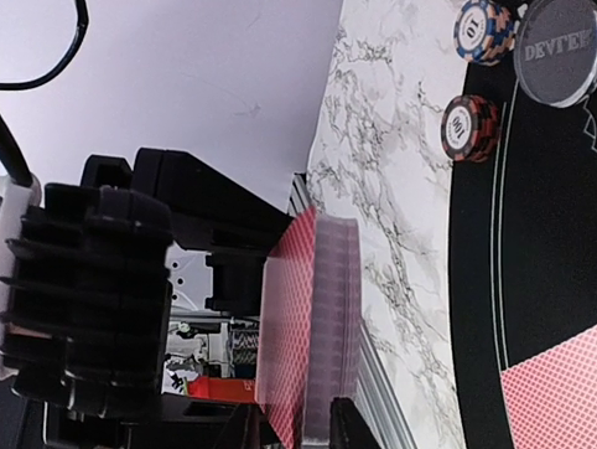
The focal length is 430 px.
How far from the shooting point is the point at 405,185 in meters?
0.343

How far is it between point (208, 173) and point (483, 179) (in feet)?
0.572

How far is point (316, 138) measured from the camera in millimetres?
589

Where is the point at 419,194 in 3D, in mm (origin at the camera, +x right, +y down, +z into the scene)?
(93, -23, 321)

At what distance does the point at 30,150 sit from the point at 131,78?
0.223 metres

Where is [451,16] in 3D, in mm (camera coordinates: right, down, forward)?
(112, -150, 272)

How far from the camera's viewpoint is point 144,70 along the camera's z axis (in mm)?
562

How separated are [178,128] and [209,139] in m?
0.052

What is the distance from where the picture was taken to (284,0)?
0.537 m

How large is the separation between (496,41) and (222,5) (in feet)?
1.420

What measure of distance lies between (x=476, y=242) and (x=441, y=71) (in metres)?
0.131

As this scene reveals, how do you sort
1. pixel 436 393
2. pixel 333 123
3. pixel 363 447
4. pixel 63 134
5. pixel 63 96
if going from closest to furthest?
1. pixel 363 447
2. pixel 436 393
3. pixel 333 123
4. pixel 63 96
5. pixel 63 134

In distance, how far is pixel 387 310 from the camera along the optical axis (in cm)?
36.3

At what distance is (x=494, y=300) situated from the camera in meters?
0.227

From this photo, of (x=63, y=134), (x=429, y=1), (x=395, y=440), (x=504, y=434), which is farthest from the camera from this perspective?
(x=63, y=134)

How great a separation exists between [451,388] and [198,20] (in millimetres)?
535

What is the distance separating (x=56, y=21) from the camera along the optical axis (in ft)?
1.612

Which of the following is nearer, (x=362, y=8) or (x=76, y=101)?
(x=362, y=8)

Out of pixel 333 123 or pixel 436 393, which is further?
pixel 333 123

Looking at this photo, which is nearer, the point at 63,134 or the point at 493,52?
the point at 493,52

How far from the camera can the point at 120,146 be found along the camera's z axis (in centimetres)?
62.8

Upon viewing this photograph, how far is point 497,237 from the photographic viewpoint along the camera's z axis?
0.748ft

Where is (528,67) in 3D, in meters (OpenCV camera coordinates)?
(0.120, -0.080, 0.190)
